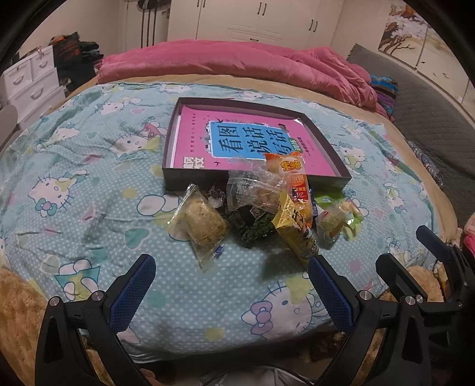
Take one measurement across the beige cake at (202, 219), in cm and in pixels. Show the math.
Real size ≈ 5.0 cm
Edge pixels: (182, 240), (214, 208)
Size in the image = sqrt((214 - 182)^2 + (240 - 208)^2) = 45 px
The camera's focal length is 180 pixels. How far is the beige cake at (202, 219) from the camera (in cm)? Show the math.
Distance = focal length * real size / size in the image = 180 * 5.0 / 45 = 20.0 cm
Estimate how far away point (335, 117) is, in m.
0.519
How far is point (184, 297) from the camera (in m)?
0.164
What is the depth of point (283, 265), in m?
0.201
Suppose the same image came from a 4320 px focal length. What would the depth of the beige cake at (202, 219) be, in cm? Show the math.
Distance = focal length * real size / size in the image = 4320 * 5.0 / 45 = 480.0 cm
